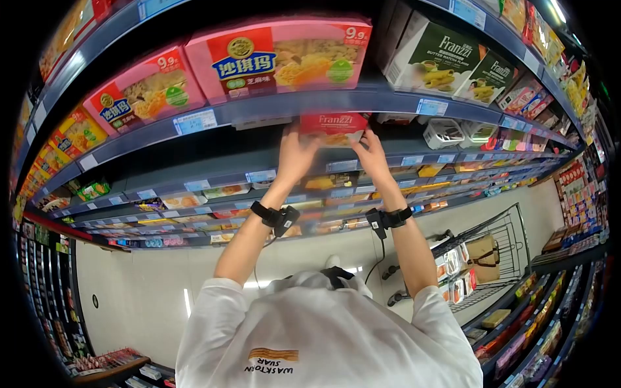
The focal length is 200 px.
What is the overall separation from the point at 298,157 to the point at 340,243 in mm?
1153

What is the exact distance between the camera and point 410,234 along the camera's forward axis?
0.374 m

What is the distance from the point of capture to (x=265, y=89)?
272 mm

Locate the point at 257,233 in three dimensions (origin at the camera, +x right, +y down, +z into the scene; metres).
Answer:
(-0.102, 0.075, 0.372)

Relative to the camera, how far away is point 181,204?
0.658 meters

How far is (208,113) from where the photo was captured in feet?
0.921

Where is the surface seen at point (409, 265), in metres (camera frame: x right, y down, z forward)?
(0.207, 0.151, 0.366)

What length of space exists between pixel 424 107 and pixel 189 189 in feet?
2.069

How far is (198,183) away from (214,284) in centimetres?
30.6

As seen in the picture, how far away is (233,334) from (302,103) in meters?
0.590

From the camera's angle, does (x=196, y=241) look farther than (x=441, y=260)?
Yes

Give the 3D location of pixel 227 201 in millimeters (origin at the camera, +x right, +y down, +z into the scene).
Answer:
(-316, 28, 720)

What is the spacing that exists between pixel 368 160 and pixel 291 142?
0.166 meters

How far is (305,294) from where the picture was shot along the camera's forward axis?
0.423 m

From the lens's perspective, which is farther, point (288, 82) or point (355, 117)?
point (355, 117)

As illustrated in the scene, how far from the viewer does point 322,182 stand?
2.318 feet

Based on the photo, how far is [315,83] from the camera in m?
0.274

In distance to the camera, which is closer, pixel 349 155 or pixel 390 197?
pixel 390 197

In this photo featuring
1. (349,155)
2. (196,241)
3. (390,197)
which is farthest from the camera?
(196,241)

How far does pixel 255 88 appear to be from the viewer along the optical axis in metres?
0.265

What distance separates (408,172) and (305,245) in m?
0.901

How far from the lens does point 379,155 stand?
0.408 meters

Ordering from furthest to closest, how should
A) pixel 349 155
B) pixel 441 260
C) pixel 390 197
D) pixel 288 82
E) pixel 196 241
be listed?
pixel 196 241
pixel 441 260
pixel 349 155
pixel 390 197
pixel 288 82
